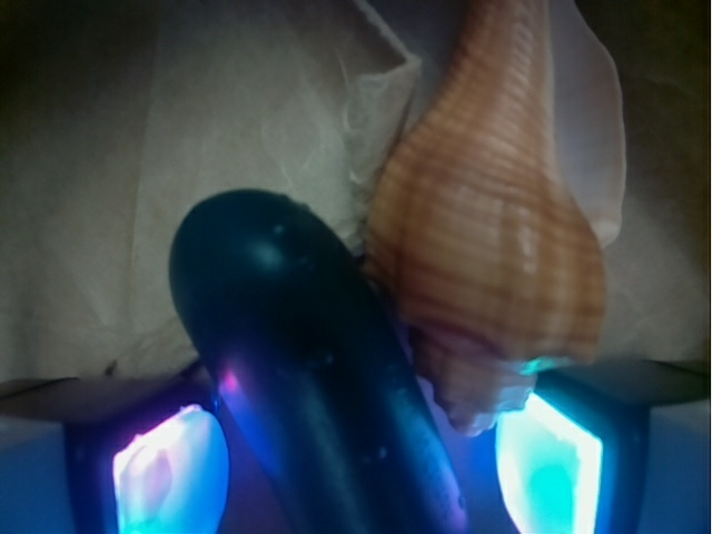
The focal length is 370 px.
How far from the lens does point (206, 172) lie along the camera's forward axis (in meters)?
0.060

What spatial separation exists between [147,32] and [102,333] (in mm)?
54

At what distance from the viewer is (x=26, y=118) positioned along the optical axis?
65 mm

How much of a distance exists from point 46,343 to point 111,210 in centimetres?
2.8

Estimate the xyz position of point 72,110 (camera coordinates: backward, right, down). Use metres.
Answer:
(-0.064, -0.049, -0.030)

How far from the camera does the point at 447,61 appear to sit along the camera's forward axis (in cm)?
5.4

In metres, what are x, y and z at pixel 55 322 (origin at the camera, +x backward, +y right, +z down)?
(-0.064, -0.052, 0.009)

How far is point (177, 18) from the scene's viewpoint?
0.060 m

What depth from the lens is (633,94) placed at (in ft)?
0.166

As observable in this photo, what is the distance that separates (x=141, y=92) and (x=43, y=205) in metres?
0.028

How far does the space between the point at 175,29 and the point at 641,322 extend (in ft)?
0.294

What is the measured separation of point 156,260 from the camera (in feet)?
0.202

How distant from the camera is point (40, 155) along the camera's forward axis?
0.213ft

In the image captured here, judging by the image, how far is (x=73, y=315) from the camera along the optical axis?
0.064 metres

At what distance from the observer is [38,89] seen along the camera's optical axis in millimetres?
65

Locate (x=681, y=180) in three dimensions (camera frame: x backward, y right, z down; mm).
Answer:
(-50, 52, -14)

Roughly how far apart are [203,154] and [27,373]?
5.4 cm
